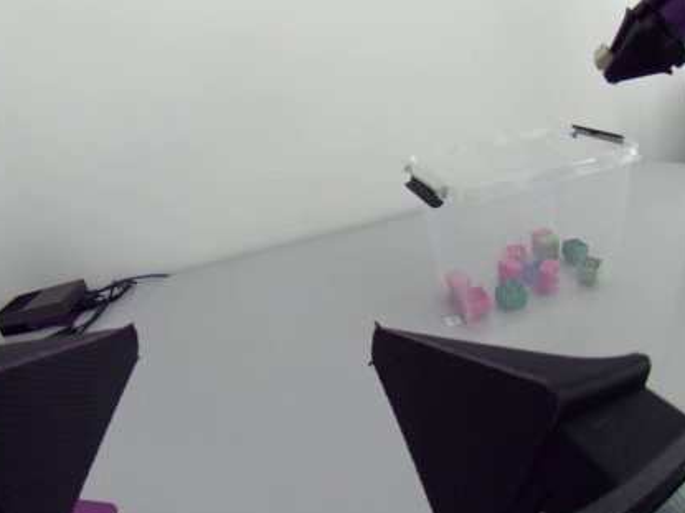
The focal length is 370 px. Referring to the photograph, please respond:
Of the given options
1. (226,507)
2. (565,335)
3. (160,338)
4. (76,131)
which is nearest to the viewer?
(226,507)

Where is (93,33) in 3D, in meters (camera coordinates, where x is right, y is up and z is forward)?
(-0.479, 0.460, 0.533)

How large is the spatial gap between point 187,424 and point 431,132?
0.683m

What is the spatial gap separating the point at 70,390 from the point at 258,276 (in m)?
0.615

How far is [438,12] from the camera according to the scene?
2.109ft

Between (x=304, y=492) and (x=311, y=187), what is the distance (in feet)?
1.910

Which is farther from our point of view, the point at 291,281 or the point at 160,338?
the point at 291,281

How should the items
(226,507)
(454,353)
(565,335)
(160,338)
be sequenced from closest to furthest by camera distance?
(454,353) < (226,507) < (565,335) < (160,338)

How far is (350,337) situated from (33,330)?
68.3cm

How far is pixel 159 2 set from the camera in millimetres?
541

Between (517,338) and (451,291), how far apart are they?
0.377ft

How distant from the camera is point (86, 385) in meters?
0.064

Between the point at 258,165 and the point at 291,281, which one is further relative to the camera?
the point at 258,165

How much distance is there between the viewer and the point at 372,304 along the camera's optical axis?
514mm

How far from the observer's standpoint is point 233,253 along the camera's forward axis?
76.6 centimetres

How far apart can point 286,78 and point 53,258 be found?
680 mm

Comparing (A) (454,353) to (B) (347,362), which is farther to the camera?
(B) (347,362)

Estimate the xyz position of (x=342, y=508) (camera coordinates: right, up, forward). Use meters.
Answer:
(0.012, -0.197, 0.247)

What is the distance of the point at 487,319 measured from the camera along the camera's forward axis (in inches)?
16.28

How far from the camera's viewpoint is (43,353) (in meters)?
0.051

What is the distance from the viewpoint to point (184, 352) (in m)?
0.478

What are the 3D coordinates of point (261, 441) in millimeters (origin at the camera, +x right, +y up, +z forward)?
(-69, -179, 323)

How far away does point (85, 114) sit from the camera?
59.4 centimetres
